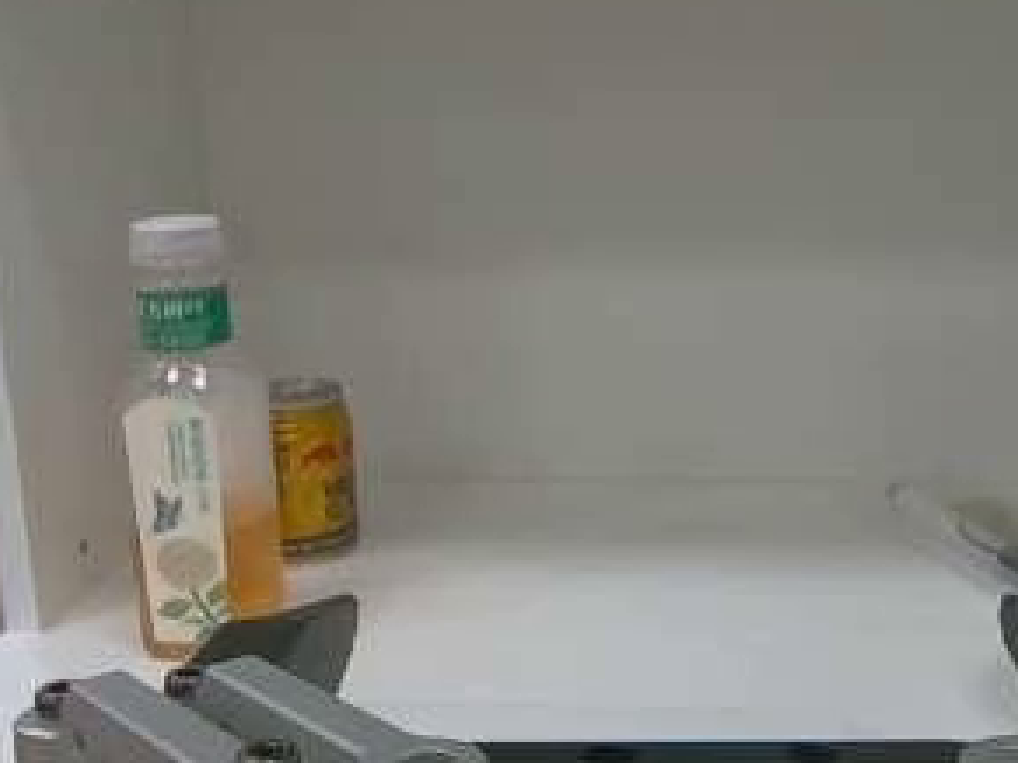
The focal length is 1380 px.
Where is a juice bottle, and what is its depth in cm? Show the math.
Pixel: (197, 407)
Edge pixels: (123, 440), (266, 427)
Span in the image = √((266 - 123)² + (440 - 427)²) = 144 px
True span ≈ 6.3 cm
Depth = focal length × true span / span in the image = 1380 × 6.3 / 144 = 60.4 cm
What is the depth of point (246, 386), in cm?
64.0
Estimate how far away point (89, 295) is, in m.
0.728
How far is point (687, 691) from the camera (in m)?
0.600
